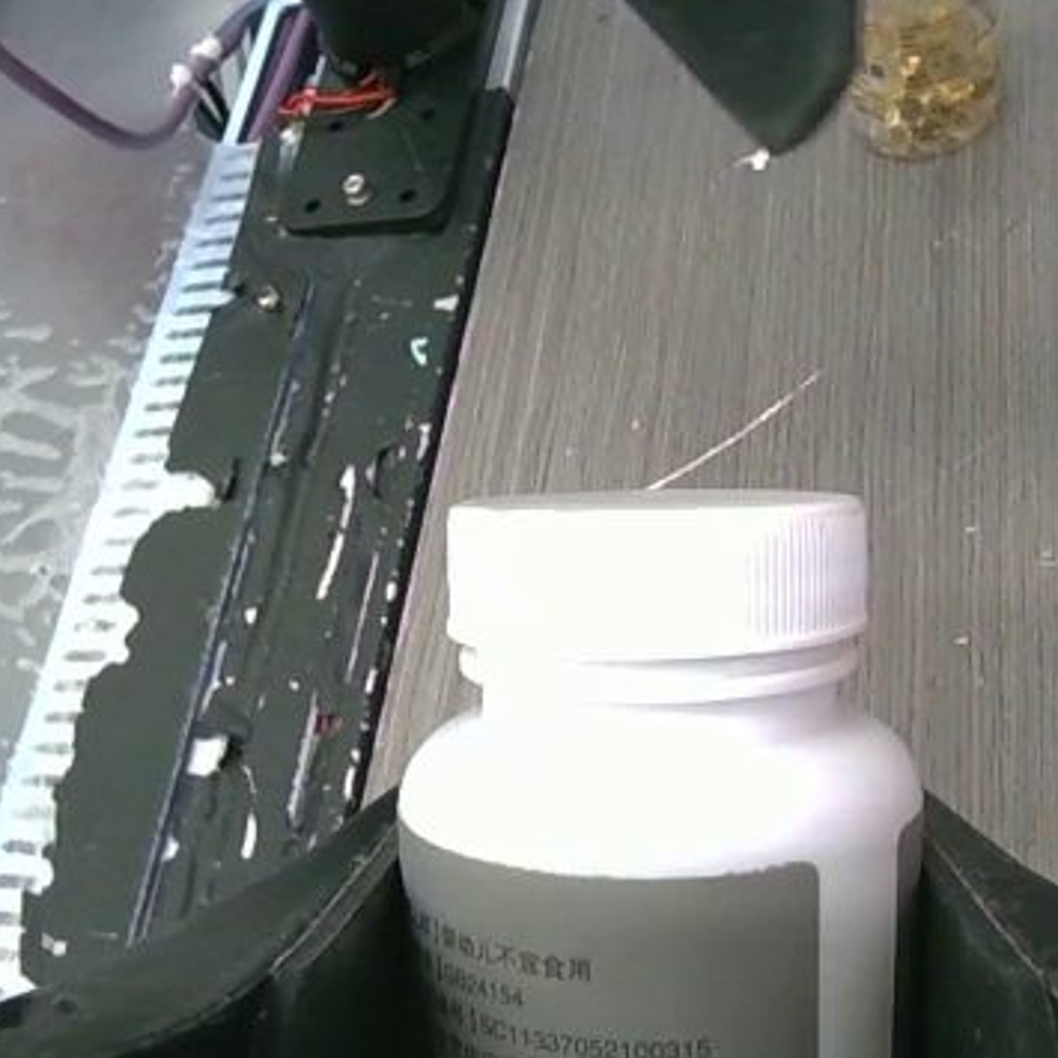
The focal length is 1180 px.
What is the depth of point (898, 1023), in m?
0.108
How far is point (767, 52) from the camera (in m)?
0.132
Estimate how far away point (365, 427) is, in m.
0.404
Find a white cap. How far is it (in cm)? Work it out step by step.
Position in the image: (573, 573)
Opposite edges: (451, 578), (865, 578)
Size in pixels = 865 − 451 = 414 px
Actual size ≈ 3.7 cm
Depth = focal length × actual size ÷ size in pixels = 1180 × 3.7 ÷ 414 = 10.5 cm
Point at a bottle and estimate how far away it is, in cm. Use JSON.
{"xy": [660, 847], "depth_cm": 9.2}
